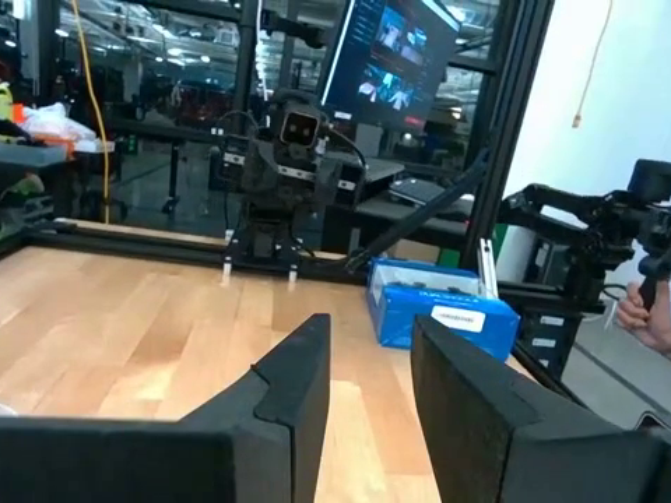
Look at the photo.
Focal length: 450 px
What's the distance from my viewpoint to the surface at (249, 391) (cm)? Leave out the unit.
6.6
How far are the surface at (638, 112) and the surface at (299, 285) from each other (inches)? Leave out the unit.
115.2
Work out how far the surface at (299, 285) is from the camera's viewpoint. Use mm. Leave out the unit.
731
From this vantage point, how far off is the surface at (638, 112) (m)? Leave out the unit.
2.760
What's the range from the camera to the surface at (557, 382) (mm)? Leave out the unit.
554
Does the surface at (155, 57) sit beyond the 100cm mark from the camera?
yes
